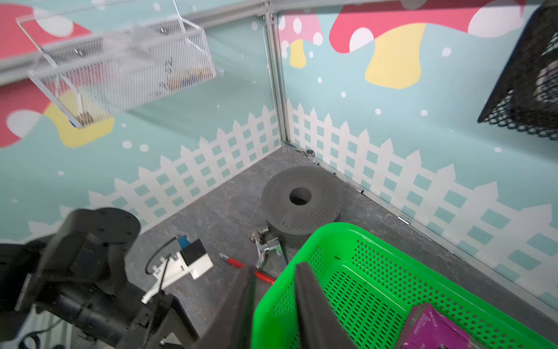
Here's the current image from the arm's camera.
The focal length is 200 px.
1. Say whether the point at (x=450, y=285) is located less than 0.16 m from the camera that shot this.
nope
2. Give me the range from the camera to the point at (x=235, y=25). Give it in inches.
21.0 in
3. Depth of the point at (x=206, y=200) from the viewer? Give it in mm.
623 mm
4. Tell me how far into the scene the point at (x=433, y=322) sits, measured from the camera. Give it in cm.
28.6 cm
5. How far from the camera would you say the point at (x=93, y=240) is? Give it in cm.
21.0 cm
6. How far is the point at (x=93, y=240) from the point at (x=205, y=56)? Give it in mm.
328 mm
